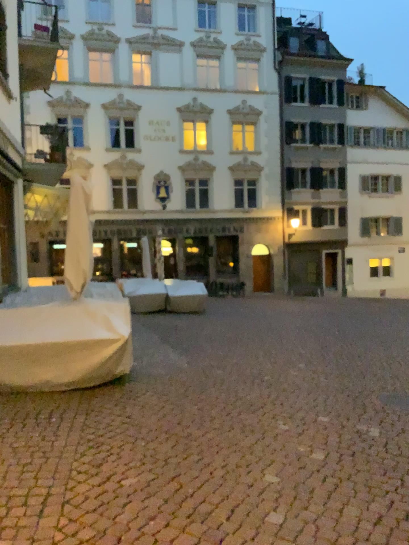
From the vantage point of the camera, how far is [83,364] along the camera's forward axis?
4824 mm

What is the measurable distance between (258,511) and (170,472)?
69 cm

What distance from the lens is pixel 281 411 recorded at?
4.39 m

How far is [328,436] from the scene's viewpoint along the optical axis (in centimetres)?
376

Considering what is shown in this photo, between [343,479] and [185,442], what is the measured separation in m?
1.18

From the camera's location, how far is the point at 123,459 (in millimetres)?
3197

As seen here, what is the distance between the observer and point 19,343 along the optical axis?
4.75m

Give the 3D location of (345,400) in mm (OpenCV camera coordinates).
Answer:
(1479, 1399, 4785)

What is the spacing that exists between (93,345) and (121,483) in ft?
7.43

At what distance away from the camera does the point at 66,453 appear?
329 centimetres

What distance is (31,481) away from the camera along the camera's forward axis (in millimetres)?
2887

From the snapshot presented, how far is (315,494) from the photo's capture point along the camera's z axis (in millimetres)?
2777

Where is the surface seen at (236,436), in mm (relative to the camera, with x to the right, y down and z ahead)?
(265, 1374, 3699)

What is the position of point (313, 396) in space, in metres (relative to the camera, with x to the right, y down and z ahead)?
(1.17, 1.39, 4.89)

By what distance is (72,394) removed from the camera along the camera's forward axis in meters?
4.72
